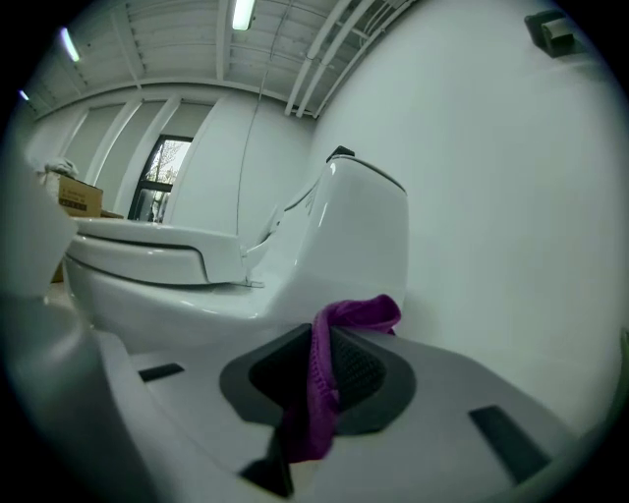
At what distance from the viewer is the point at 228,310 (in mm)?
125

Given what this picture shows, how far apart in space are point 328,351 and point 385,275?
0.465ft

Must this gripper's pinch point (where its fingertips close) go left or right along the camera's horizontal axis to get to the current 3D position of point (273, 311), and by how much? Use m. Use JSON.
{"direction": "left", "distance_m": 0.038}

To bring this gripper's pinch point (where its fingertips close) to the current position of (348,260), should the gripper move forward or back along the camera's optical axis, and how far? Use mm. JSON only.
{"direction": "forward", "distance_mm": 65}

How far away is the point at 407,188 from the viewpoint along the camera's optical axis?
43.6 cm

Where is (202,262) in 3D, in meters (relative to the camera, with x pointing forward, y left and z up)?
(0.147, 0.136, -0.015)

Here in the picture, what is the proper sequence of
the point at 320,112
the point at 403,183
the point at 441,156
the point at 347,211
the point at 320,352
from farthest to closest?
the point at 320,112, the point at 403,183, the point at 441,156, the point at 347,211, the point at 320,352

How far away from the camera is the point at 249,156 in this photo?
5.247ft

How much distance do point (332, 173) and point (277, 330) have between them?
208mm

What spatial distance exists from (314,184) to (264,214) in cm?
155.3

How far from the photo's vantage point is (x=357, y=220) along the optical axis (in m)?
0.183

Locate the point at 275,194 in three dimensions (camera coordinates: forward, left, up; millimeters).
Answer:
(1736, 539, 701)

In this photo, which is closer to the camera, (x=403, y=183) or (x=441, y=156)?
(x=441, y=156)

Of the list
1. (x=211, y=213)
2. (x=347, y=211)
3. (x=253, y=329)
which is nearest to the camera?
(x=253, y=329)

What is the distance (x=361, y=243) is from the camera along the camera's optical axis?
181 mm

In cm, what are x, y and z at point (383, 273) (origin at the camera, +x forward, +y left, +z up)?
(19.4, -9.0, -3.3)

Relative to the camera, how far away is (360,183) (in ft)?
0.640

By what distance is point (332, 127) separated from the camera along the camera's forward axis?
1203mm

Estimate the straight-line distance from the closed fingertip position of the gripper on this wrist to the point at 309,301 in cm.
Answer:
4.4

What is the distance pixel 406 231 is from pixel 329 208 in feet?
0.475

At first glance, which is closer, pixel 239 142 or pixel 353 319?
pixel 353 319

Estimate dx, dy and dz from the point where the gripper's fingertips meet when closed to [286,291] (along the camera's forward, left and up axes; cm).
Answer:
(3.9, 2.6, 1.1)

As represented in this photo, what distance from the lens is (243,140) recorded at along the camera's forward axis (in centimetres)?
155.7

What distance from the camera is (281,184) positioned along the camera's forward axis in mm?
1763

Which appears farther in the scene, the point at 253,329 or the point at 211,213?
the point at 211,213

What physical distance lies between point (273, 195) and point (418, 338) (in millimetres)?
1875

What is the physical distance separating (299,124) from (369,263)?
260.7cm
